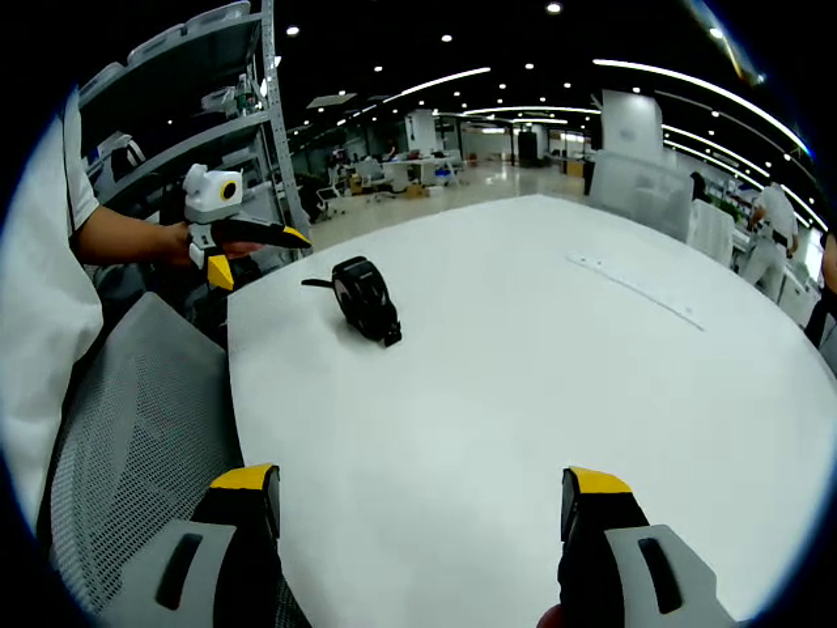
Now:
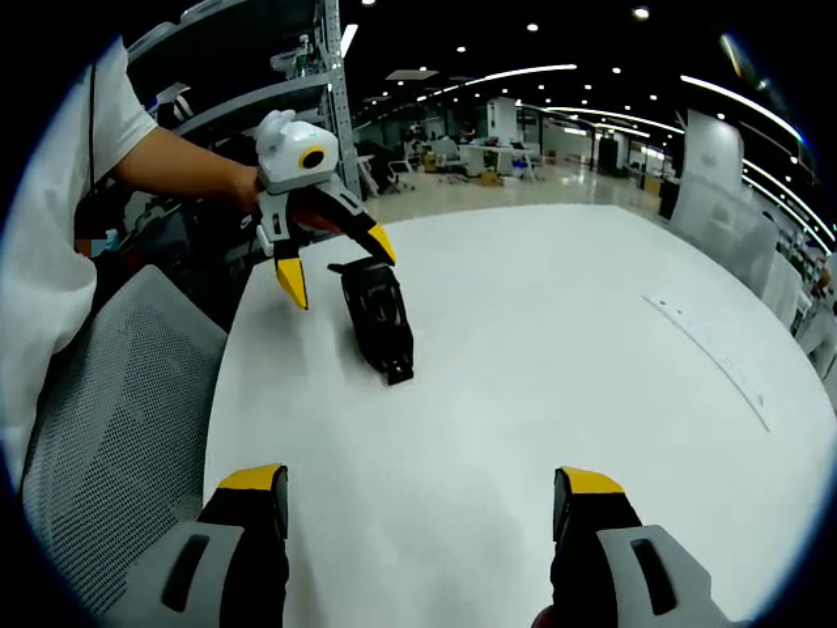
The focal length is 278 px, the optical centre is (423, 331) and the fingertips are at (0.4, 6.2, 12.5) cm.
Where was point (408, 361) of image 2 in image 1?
[396, 328]
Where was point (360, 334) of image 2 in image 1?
[353, 319]
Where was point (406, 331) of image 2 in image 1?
[390, 307]
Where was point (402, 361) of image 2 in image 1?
[391, 328]
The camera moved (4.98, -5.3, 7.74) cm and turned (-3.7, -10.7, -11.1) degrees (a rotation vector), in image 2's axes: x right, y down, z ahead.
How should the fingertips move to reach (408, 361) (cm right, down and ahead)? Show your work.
Same point in image 1: (396, 328)
Lens distortion: small
Corrected for the turn = (396, 328) rotated by (3.7, 10.7, 11.1) degrees = (451, 310)
Shift in y = 310 - 361 = -51 px
Pixels from centre = 310 - 331 = -21 px
Depth = (focal length * move down - pixels from centre * move ahead) / shift = (278 * (-5.3) - (-21) * 7.74) / (-51) = (-1473.4 - (-162.54)) / (-51) = -1310.86 / (-51) = 25.7 cm
Right of the camera = (x - centre x) * depth / focal length = (408 - 423) * 25.7 / 278 = -1.4 cm
Down from the camera = (y - centre y) * depth / focal length = (361 - 331) * 25.7 / 278 = 2.8 cm
From the fingertips = (right, down, depth) - fingertips = (-1.4, 2.8, 25.7) - (0.4, 6.2, 12.5) = (-1.8, -3.4, 13.2) cm
Would closing now pinch that exact spot? no
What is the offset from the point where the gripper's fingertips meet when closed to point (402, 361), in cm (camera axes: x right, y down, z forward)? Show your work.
Same point in image 1: (391, 328)
Lens distortion: small
Corrected for the turn = (391, 328) rotated by (3.7, 10.7, 11.1) degrees = (446, 309)
Shift in y = 309 - 361 = -52 px
Pixels from centre = 309 - 331 = -22 px
Depth = (focal length * move down - pixels from centre * move ahead) / shift = (278 * (-5.3) - (-22) * 7.74) / (-52) = (-1473.4 - (-170.28)) / (-52) = -1303.12 / (-52) = 25.1 cm
Right of the camera = (x - centre x) * depth / focal length = (402 - 423) * 25.1 / 278 = -1.9 cm
Down from the camera = (y - centre y) * depth / focal length = (361 - 331) * 25.1 / 278 = 2.7 cm
From the fingertips = (right, down, depth) - fingertips = (-1.9, 2.7, 25.1) - (0.4, 6.2, 12.5) = (-2.3, -3.5, 12.6) cm
Would closing now pinch that exact spot? no
